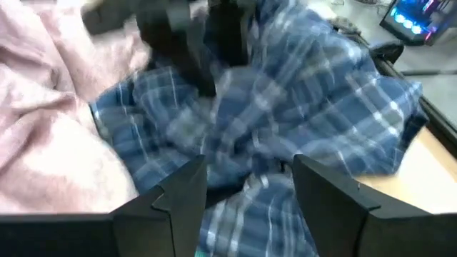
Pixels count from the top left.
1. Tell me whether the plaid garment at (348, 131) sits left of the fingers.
No.
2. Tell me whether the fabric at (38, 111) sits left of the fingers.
Yes.
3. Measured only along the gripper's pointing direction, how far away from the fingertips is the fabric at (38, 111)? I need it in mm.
105 mm.
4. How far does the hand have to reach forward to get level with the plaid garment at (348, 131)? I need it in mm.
85 mm.
